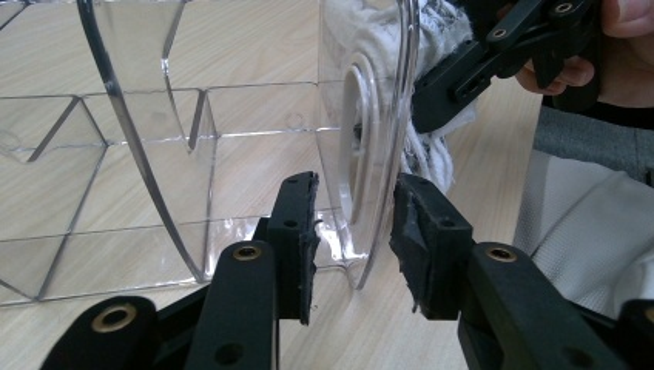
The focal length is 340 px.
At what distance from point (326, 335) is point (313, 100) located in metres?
0.196

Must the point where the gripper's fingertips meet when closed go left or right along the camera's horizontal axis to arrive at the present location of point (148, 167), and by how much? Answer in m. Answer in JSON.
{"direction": "left", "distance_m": 0.069}

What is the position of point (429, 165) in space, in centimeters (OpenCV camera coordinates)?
(5.1, -1.0, 16.7)

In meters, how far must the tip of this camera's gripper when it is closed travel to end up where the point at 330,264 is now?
0.085

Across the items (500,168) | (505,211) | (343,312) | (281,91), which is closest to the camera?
(343,312)

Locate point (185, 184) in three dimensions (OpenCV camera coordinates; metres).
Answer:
(-0.094, -0.001, 0.221)

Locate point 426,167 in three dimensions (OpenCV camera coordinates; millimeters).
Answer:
(49, -9, 166)

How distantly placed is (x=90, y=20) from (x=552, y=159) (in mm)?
409

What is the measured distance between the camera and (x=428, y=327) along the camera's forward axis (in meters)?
0.169

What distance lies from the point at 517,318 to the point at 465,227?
2.5cm

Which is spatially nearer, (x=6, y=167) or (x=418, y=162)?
(x=418, y=162)

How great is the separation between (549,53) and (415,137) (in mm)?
68

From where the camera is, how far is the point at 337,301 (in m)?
0.176

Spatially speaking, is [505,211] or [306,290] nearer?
[306,290]

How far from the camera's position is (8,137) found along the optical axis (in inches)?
9.69

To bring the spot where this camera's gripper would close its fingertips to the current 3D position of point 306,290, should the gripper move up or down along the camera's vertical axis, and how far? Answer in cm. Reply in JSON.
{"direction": "down", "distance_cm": 1.8}

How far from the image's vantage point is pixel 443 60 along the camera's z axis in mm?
149

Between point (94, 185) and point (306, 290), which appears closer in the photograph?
point (306, 290)

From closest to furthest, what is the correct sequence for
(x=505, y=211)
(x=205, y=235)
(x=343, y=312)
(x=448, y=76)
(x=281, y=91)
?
(x=448, y=76)
(x=343, y=312)
(x=205, y=235)
(x=505, y=211)
(x=281, y=91)

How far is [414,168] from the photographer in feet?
0.540

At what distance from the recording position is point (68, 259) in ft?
0.605

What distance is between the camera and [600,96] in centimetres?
20.3

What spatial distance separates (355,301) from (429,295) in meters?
0.103

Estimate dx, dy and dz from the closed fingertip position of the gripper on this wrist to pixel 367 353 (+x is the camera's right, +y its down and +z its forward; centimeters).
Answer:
(1.0, 7.3, 4.6)

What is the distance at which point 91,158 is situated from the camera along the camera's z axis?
9.32 inches

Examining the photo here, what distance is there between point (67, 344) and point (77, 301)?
15.4cm

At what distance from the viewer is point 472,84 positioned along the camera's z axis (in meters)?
0.150
